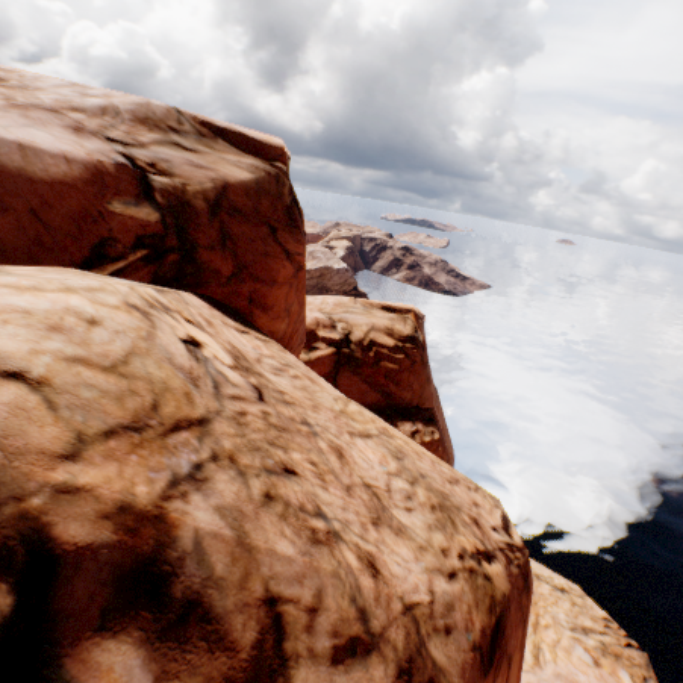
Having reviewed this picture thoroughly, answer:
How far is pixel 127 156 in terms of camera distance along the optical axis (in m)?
9.33

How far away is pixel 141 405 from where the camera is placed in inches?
180

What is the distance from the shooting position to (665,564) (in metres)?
40.7

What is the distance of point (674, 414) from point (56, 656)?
86.2 meters

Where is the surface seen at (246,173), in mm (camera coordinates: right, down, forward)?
(-2266, -4080, 11613)

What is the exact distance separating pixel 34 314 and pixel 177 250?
15.1 ft

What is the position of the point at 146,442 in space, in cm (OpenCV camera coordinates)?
(-159, 82, 420)

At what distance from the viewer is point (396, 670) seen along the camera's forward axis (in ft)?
15.2

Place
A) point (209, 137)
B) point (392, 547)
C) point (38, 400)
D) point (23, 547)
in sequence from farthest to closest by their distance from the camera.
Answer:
1. point (209, 137)
2. point (392, 547)
3. point (38, 400)
4. point (23, 547)

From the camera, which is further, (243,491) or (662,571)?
(662,571)

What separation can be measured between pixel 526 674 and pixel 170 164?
15.4m

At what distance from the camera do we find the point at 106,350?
477cm

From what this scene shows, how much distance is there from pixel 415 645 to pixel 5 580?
3776 millimetres

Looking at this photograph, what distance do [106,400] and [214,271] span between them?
5.67 meters

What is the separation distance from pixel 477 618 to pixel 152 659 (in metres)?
4.56

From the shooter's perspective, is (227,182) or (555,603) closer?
(227,182)

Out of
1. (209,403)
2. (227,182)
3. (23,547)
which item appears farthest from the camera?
(227,182)

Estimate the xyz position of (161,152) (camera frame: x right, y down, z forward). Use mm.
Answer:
(-3737, -3991, 10192)

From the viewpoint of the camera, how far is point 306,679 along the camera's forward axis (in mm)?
3869

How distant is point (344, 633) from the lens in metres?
4.40

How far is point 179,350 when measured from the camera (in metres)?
5.88

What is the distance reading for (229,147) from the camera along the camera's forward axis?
12.0 m

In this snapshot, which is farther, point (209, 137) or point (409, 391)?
point (409, 391)
